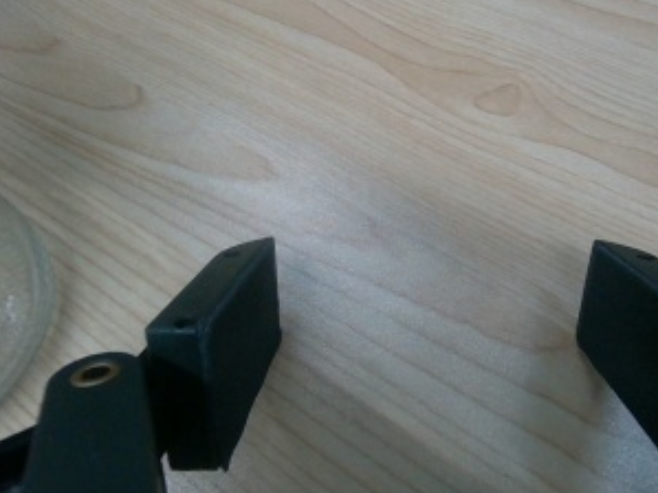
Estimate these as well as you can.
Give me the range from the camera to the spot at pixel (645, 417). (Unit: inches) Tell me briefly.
About 2.7 in from the camera.

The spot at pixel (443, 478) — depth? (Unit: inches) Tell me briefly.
I'd say 3.6 in.

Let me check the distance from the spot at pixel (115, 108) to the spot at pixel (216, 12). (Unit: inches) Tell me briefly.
They're about 2.0 in apart.

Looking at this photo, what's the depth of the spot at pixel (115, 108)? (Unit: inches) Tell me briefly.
About 5.9 in from the camera.

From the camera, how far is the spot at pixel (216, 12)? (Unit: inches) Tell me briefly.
The camera is 6.7 in from the spot at pixel (216, 12).

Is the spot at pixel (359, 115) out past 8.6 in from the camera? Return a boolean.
false

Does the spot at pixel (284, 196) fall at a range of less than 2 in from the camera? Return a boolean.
false

